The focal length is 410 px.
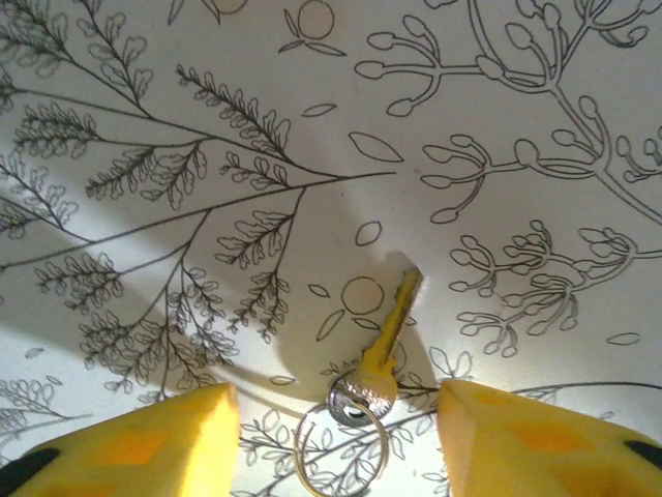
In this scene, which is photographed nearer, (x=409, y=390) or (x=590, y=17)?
(x=590, y=17)

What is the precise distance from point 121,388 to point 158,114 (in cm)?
6.4

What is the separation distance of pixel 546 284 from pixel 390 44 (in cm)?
5.9

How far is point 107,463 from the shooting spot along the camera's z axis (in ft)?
0.203

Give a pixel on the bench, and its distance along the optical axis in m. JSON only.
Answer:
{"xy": [125, 62], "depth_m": 0.077}

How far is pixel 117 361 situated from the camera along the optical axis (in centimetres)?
9.4

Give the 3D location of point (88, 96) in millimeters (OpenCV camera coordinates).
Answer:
(-48, -30, 78)

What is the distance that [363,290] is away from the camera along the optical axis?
0.087 metres

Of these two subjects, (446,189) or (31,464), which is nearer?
(31,464)

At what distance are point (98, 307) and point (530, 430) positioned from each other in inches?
3.61

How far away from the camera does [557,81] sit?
0.247 ft

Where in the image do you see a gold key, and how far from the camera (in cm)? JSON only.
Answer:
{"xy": [392, 329], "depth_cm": 8.9}

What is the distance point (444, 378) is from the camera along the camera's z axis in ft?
0.302

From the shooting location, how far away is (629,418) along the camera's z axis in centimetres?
9.4

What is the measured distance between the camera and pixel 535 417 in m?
0.071

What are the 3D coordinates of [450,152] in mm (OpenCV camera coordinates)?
(23, -19, 79)

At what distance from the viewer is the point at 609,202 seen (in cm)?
8.1

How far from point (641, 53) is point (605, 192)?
26 millimetres
